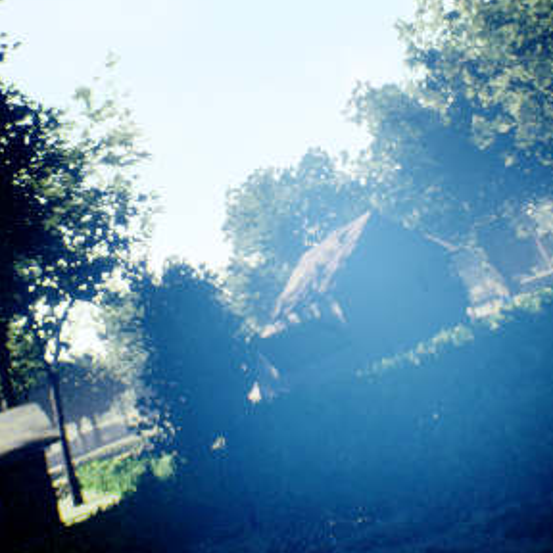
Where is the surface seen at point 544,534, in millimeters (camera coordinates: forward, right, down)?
(5500, 2311, 2171)

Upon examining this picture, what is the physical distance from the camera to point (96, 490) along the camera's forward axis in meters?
49.5

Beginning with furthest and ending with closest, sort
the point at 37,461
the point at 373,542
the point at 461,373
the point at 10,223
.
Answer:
the point at 37,461, the point at 10,223, the point at 461,373, the point at 373,542

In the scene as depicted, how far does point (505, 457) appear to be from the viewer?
35.3 feet

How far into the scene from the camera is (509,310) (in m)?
31.1

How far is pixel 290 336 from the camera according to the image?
135 feet

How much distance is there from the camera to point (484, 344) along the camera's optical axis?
95.1 feet

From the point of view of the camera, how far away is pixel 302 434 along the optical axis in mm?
17259

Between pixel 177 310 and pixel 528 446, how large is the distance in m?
13.1

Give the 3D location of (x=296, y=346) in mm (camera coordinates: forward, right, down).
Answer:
(40057, 1390, 4206)

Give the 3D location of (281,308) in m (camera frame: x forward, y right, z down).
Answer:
(49.07, 0.50, 2.22)

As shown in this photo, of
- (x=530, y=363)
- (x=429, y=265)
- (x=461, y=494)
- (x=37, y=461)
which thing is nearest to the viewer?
(x=530, y=363)

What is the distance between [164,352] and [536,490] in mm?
13226

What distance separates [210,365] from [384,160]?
60.4 metres

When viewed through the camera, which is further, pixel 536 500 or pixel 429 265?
pixel 429 265

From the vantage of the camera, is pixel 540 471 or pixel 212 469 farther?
pixel 212 469

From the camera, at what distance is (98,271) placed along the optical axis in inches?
1764

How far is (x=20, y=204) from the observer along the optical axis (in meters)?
24.6

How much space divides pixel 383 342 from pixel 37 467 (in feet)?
71.5

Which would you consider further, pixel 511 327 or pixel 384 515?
pixel 511 327

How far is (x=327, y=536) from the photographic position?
52.3 feet

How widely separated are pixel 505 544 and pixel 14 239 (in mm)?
23007

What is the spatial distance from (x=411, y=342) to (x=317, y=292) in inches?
285
